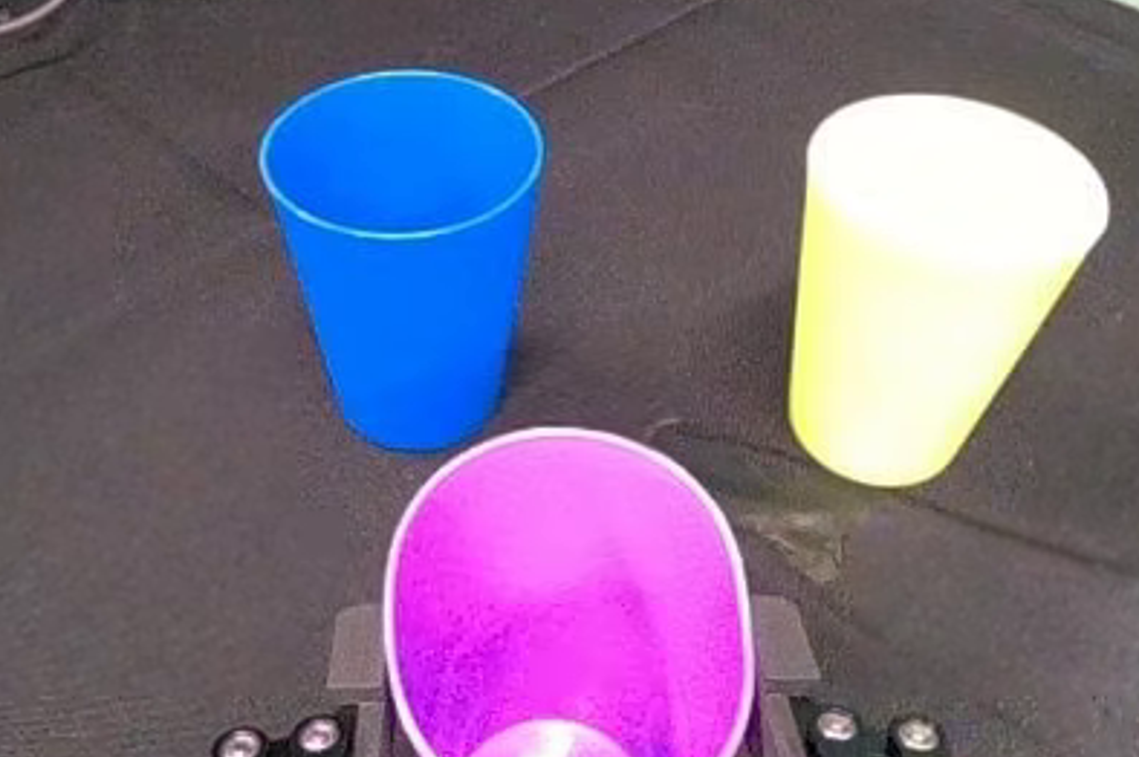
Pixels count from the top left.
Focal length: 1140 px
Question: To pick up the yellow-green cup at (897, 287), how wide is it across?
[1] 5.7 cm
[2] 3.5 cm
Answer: 1

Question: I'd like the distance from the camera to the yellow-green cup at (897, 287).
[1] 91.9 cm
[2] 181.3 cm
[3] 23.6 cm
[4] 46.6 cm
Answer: 3

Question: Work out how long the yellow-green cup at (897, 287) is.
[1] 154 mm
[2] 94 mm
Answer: 2

